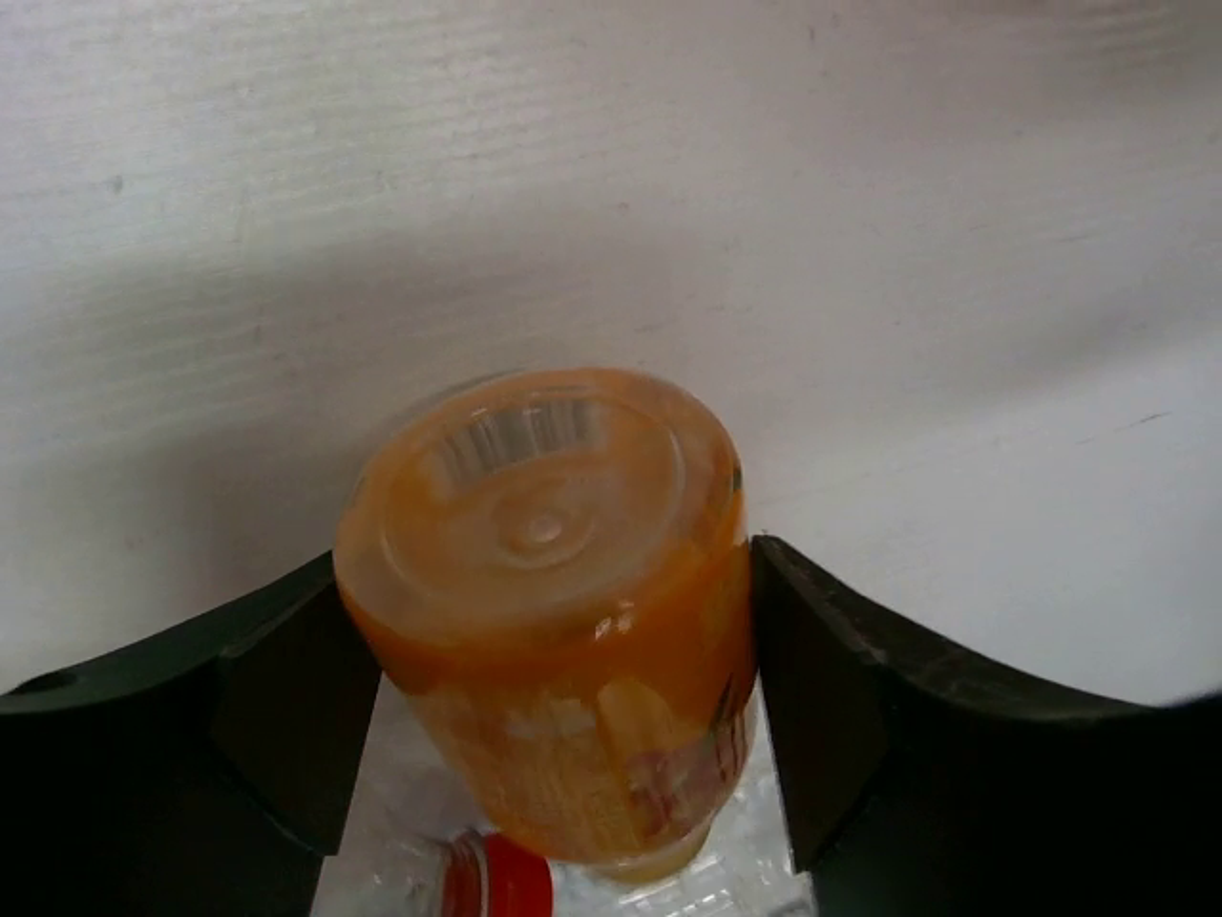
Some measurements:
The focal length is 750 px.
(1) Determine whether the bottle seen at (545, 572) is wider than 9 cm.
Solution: no
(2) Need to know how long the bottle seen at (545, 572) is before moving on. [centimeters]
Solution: 9.0 cm
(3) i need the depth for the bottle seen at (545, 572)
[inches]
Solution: 4.3 in
